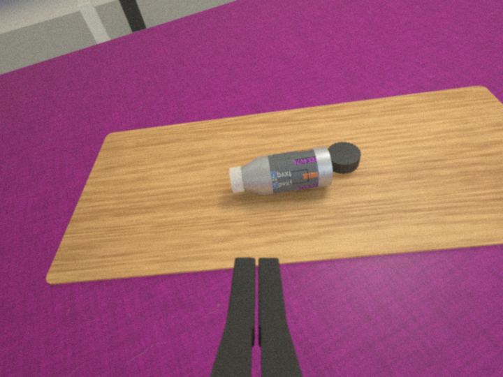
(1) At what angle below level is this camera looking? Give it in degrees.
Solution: 50
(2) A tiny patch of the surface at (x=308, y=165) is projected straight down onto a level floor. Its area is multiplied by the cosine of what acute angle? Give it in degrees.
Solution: 32
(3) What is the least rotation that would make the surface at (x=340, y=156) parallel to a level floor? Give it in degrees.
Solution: 0
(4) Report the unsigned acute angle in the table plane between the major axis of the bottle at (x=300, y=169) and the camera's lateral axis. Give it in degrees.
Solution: 5
